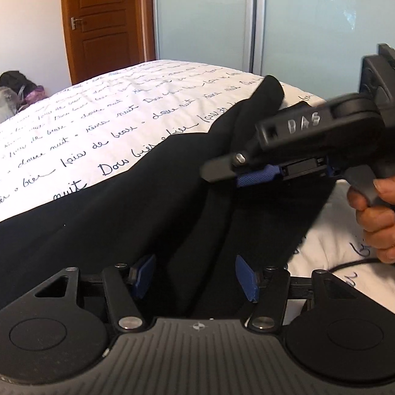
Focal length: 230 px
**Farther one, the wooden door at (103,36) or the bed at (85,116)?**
the wooden door

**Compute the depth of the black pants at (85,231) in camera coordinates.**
5.7 inches

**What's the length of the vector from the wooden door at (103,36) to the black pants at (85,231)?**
101.5 inches

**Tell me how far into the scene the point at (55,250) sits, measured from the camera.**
5.3 inches

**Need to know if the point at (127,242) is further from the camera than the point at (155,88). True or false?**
false

